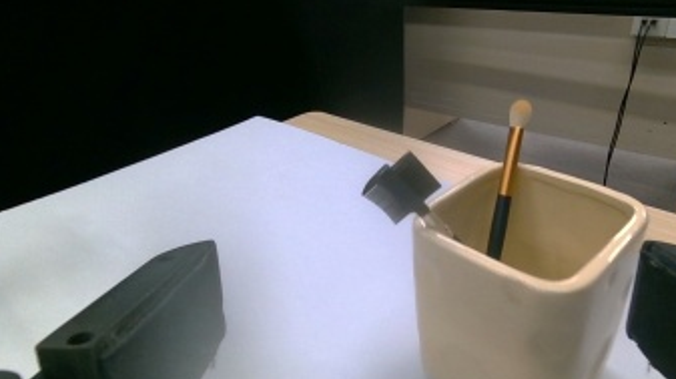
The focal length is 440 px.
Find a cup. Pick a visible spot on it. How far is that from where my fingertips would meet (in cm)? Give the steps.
Where the fingertips would meet: pixel (420, 260), depth ≈ 11.2 cm
Cup: pixel (520, 313), depth ≈ 16.2 cm
Forward = object depth - fingertip depth = 16.2 - 11.2 = 5.0 cm
Right of the fingertips ≈ 4.1 cm
Down from the fingertips ≈ 2.4 cm
Distance = √(forward² + right² + down²) = √(5.0² + 4.1² + 2.4²) = 6.9 cm
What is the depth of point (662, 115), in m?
1.232
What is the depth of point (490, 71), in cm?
151.5
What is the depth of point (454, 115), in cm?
170.7
